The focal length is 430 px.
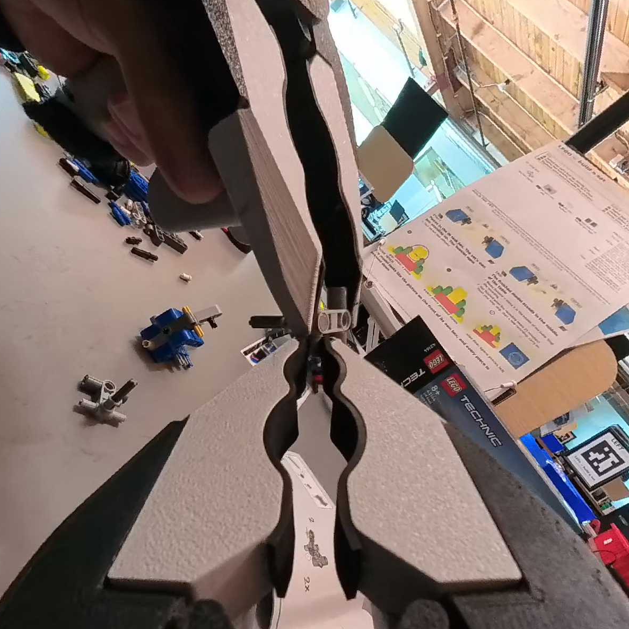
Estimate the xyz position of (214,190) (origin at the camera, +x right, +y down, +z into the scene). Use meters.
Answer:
(-0.032, -0.036, 0.141)

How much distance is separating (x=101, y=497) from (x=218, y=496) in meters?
0.021

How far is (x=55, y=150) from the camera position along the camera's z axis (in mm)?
387

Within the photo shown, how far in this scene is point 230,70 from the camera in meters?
0.120

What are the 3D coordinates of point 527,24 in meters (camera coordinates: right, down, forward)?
(2.403, -3.175, 5.437)

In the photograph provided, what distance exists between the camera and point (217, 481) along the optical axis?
0.075 m

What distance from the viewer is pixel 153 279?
367mm

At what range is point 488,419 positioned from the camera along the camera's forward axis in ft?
1.352

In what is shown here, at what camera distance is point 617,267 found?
0.613 metres

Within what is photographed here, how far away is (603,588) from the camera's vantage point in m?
0.057

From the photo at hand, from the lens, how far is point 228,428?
0.293 feet

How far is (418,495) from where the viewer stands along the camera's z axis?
73mm

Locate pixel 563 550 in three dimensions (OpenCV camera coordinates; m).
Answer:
(0.040, 0.038, 0.063)

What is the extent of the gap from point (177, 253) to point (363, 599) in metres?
0.352
